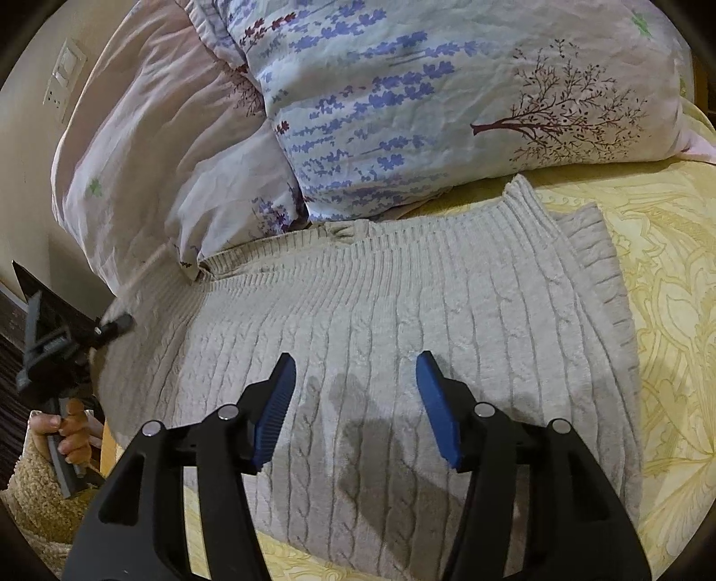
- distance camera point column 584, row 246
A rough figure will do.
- Looks like 11 centimetres.
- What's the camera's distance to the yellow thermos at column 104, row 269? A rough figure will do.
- I don't see any yellow thermos in this image.
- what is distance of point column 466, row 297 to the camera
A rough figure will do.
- It's 14 centimetres away.
